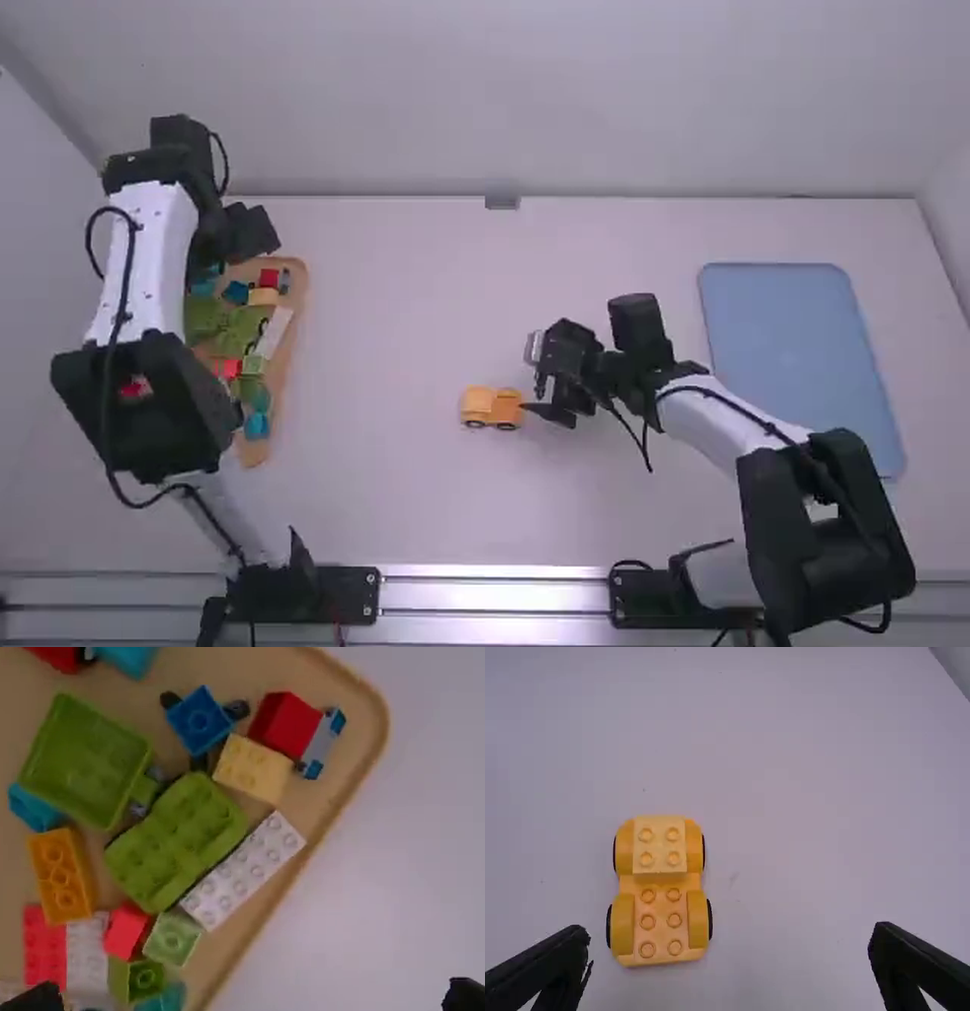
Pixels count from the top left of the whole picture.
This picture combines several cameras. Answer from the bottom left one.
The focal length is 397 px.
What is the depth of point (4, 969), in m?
0.307
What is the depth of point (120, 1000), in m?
0.285
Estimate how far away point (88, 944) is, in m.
0.291
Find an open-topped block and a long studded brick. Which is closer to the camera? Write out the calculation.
Open-topped block: pixel (85, 761), depth ~ 24.3 cm
Long studded brick: pixel (240, 870), depth ~ 28.1 cm
Comparison: 24.3 < 28.1
Closer: open-topped block
